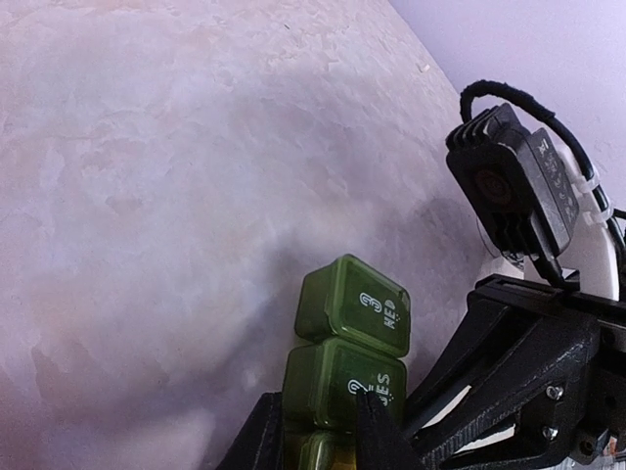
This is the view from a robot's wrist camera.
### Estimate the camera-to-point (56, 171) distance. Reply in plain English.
I'd estimate 86 mm.

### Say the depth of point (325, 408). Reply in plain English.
Roughly 89 mm.

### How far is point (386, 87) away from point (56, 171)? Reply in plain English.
~256 mm

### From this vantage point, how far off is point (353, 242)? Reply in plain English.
Estimated at 164 mm.

